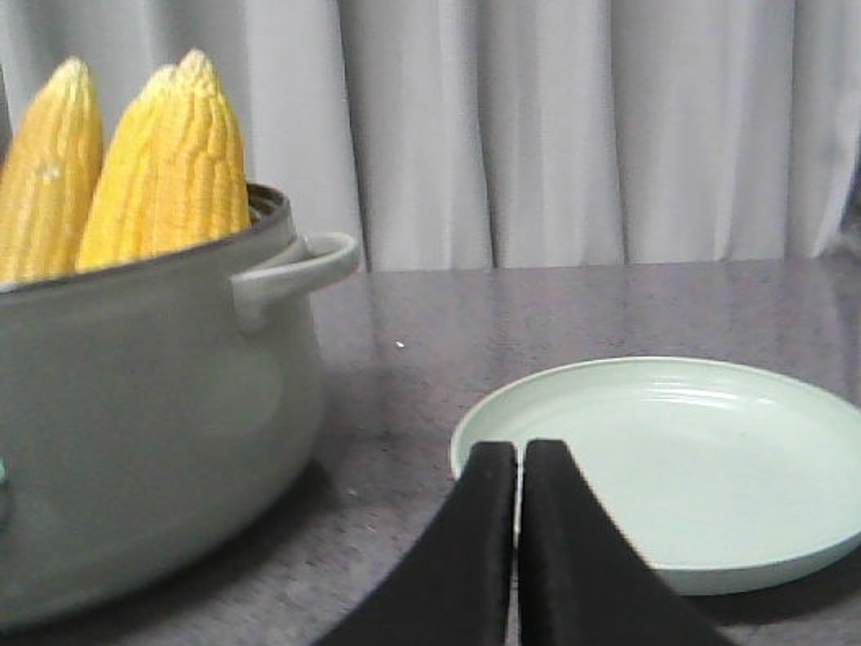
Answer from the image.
Q: Is the pot at (x=160, y=380) less or more of a hazard to an arm working on the right side of the view than to one on the left?
A: Less
Q: Should someone behind the camera, looking the same way, grab the white plate at (x=742, y=478) with their left or right hand to avoid reaching across their body?
A: Right
Q: Which side of the frame, left or right, holds the pot at (x=160, y=380)?
A: Left
